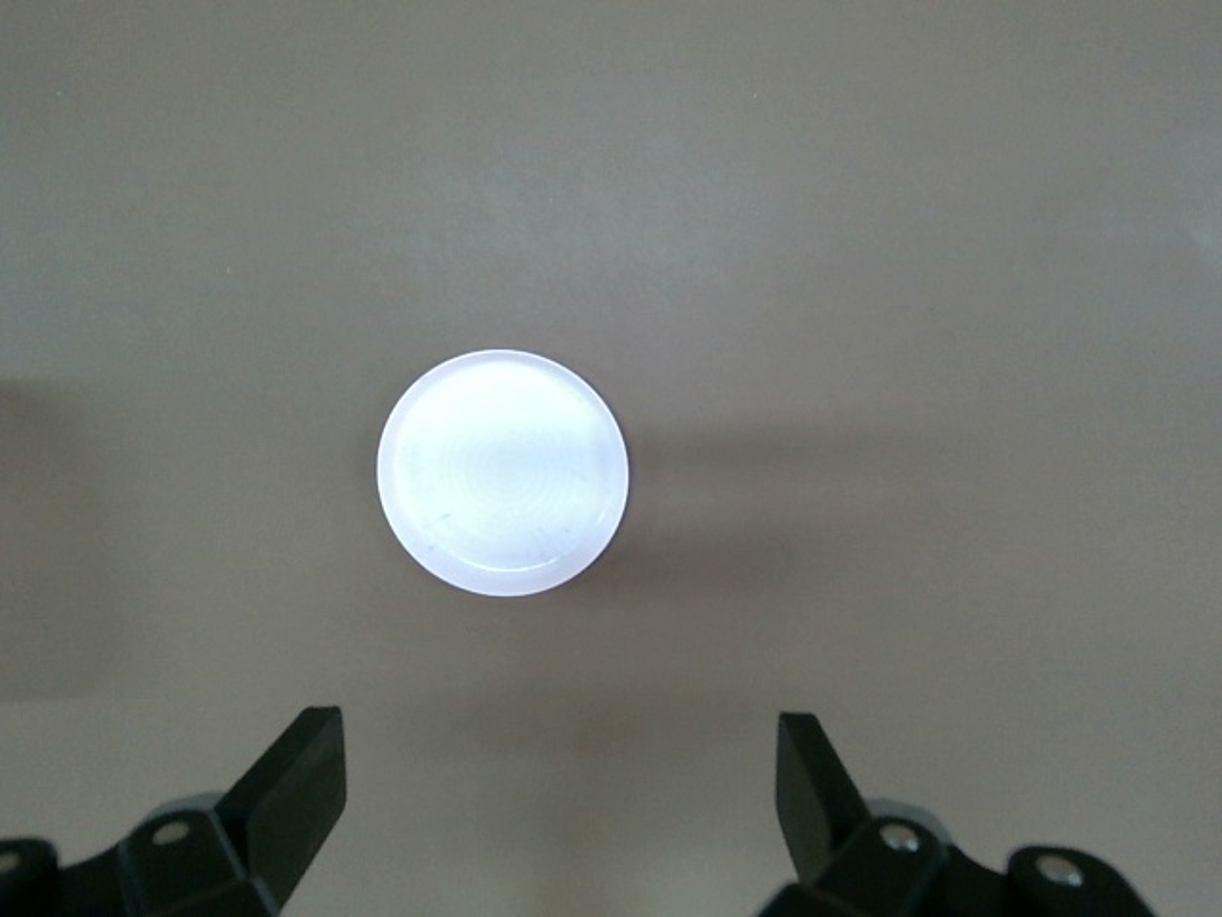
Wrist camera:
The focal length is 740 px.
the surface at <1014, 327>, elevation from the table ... 0.0 inches
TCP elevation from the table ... 15.4 inches
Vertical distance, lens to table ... 21.4 inches
